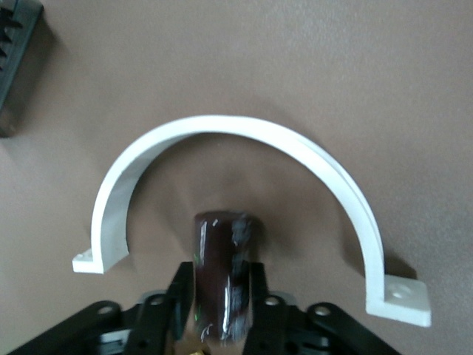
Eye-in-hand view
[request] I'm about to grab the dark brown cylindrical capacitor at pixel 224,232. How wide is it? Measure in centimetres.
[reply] 3
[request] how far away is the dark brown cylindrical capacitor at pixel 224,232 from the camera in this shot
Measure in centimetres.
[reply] 14
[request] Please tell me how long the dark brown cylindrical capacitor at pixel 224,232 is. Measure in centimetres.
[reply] 6
